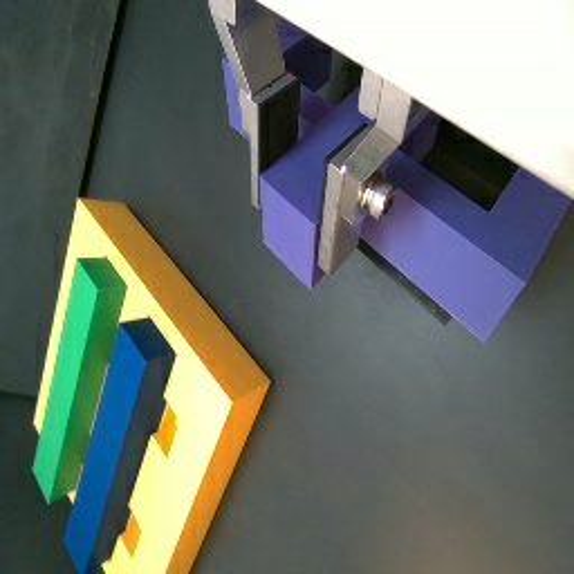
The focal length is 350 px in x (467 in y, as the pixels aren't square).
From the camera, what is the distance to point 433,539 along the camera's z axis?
232 mm

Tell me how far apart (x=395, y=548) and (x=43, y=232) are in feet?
1.504

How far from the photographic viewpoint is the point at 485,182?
0.200 m

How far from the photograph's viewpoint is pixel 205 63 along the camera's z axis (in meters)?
0.317

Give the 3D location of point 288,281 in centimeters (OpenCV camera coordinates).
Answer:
(0.6, -0.5, 28.2)

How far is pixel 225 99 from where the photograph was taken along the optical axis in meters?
0.307

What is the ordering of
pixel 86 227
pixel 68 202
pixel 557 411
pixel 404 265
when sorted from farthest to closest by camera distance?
pixel 68 202 → pixel 86 227 → pixel 557 411 → pixel 404 265

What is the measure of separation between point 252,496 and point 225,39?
27.9 centimetres

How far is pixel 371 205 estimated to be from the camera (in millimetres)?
119

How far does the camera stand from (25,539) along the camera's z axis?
0.410 m

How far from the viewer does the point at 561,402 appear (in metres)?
0.192

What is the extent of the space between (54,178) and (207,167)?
0.718ft

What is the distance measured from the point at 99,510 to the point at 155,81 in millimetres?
308

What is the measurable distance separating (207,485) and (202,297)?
4.92 inches

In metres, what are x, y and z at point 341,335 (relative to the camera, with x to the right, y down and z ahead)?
(0.046, 0.025, 0.260)

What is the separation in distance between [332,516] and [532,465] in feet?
0.454

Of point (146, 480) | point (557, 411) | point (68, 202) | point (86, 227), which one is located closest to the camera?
point (557, 411)

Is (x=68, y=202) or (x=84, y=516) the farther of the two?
(x=68, y=202)

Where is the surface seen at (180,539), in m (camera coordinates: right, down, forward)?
(-0.084, 0.158, 0.294)

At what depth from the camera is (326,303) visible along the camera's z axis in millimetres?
265

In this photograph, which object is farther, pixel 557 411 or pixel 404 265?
pixel 557 411

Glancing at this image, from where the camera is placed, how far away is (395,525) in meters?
0.245

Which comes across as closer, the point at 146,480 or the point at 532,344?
the point at 532,344
